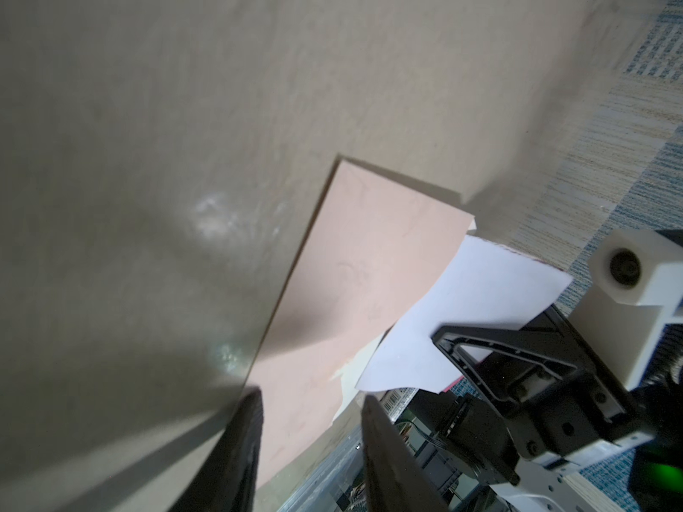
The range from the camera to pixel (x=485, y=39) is 3.4 inches.
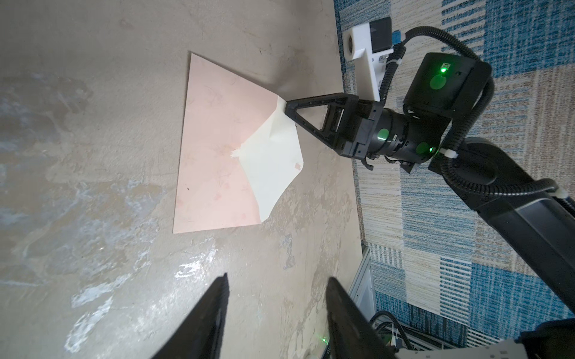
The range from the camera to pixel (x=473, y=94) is 8.5 inches.
